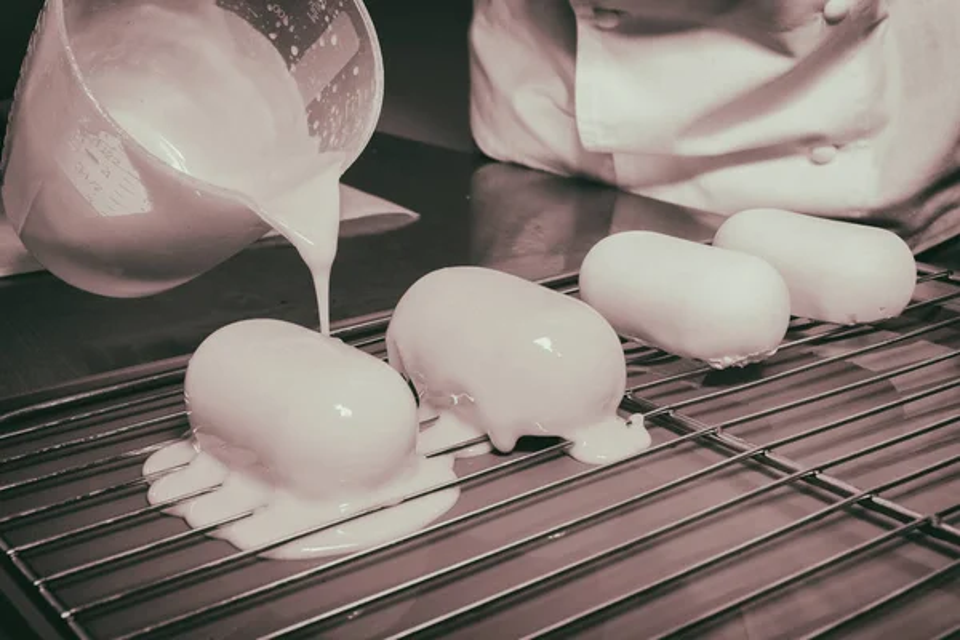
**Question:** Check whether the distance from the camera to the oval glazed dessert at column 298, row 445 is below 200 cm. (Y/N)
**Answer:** Y

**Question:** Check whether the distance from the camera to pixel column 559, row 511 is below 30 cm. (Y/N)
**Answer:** N

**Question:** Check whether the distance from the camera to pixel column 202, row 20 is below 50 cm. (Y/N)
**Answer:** N

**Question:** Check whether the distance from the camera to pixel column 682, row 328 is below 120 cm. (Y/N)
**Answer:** Y

